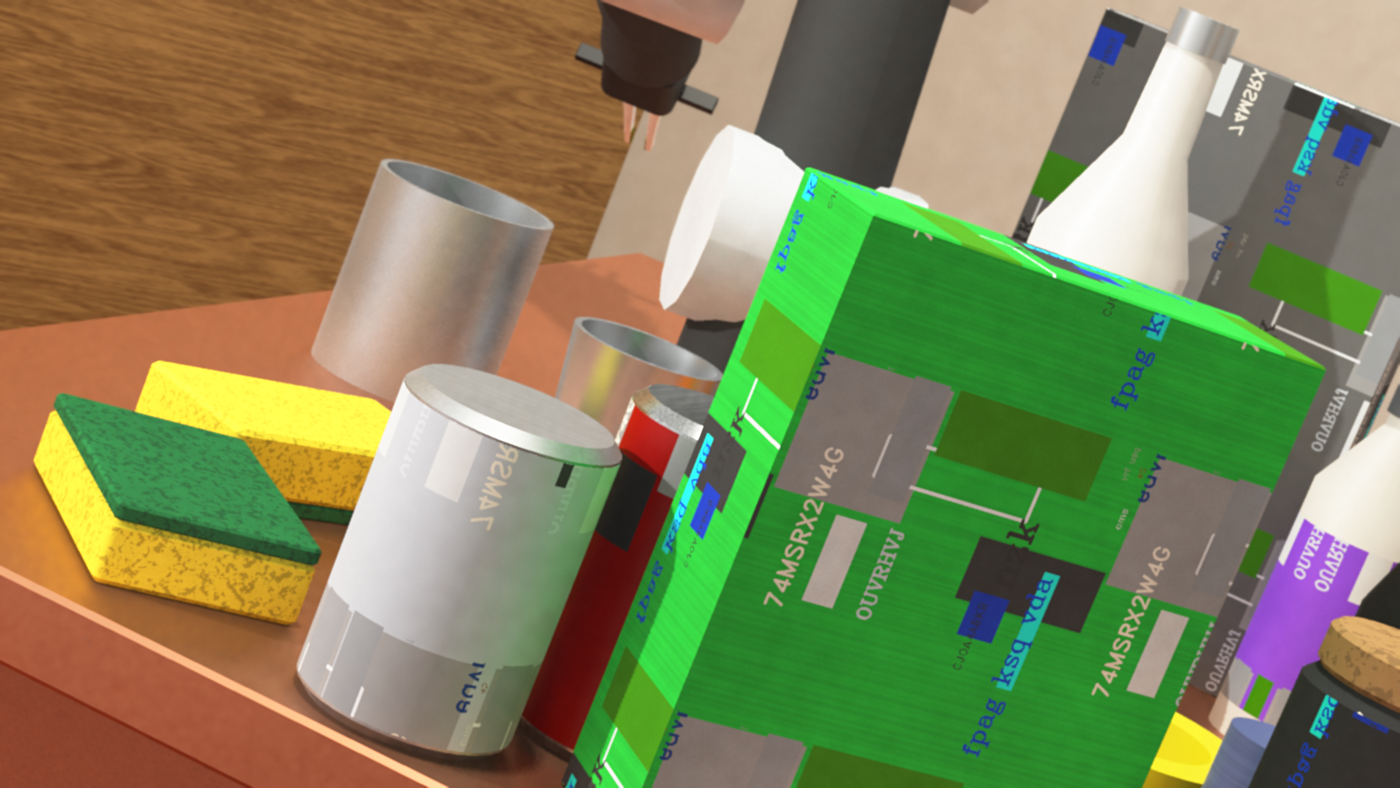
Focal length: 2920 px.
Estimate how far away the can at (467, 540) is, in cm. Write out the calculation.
Real size ~ 12.5 cm
Edge pixels: (390, 745), (525, 386)
Apparent size = sqrt((525 - 390)**2 + (745 - 386)**2) = 384 px
Distance = focal length * real size / apparent size = 2920 * 12.5 / 384 = 95.1 cm
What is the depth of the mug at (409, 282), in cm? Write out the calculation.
Real size ~ 8.6 cm
Edge pixels: (345, 258), (516, 323)
Apparent size = sqrt((516 - 345)**2 + (323 - 258)**2) = 183 px
Distance = focal length * real size / apparent size = 2920 * 8.6 / 183 = 137.2 cm
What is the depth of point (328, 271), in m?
4.60
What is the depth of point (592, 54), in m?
1.80
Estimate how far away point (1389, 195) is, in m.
1.38
